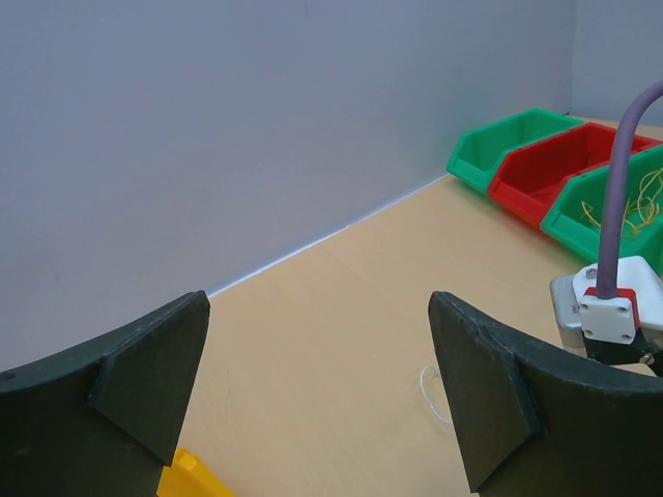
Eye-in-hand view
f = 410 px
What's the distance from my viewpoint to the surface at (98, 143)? 475 mm.
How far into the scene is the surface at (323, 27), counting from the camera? 542 mm.
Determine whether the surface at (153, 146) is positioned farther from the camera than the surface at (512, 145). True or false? False.
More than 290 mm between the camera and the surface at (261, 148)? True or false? True.
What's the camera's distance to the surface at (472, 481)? 109 mm.
